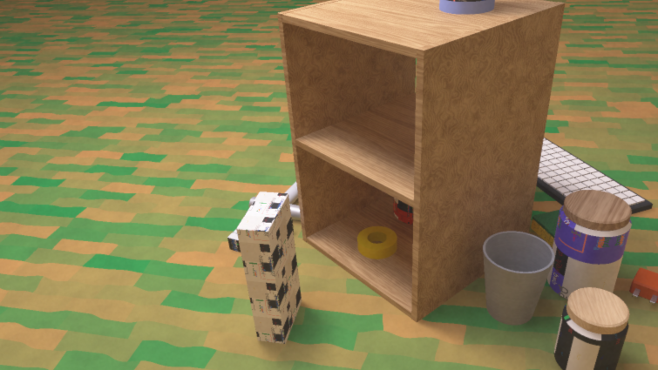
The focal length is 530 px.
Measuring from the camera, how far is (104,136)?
1.344 meters

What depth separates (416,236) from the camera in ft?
2.162

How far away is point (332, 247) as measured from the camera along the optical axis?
87.1 cm

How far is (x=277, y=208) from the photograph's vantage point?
2.157ft

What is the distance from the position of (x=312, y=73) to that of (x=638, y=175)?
68.2 cm

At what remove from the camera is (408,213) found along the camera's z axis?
895 mm

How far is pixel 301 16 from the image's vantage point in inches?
27.45

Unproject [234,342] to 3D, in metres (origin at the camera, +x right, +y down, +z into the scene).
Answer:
(-0.127, 0.214, 0.721)

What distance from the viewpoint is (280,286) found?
26.57 inches

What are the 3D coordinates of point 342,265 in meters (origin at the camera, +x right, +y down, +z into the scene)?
(0.022, 0.126, 0.834)

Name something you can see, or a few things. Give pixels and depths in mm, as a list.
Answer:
- charger (650, 285): 726 mm
- jar (589, 241): 680 mm
- cup (514, 286): 668 mm

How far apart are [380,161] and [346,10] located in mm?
205

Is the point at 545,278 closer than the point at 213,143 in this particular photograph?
Yes

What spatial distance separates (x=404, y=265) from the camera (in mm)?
821

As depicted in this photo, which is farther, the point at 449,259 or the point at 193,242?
the point at 193,242

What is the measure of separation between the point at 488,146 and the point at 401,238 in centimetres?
25.7

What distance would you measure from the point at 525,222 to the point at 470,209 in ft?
0.575

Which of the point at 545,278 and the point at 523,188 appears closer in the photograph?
the point at 545,278
